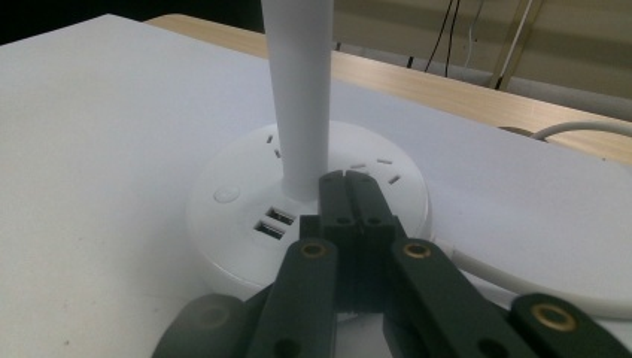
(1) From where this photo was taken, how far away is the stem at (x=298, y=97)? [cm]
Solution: 11.4
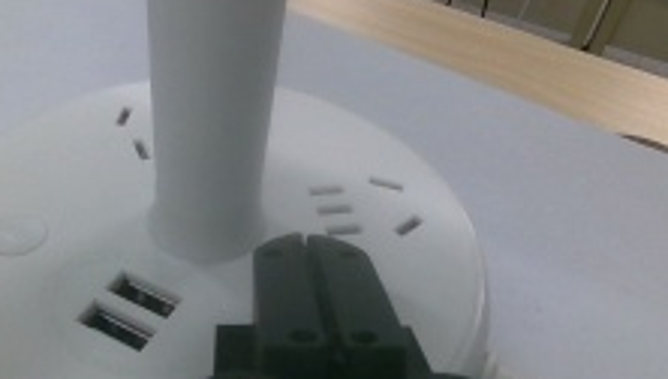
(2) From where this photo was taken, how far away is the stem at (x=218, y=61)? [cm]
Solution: 9.7
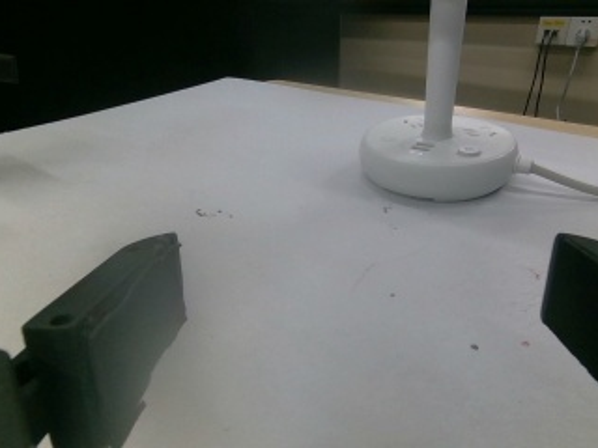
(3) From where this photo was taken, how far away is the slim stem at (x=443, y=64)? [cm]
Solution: 27.1
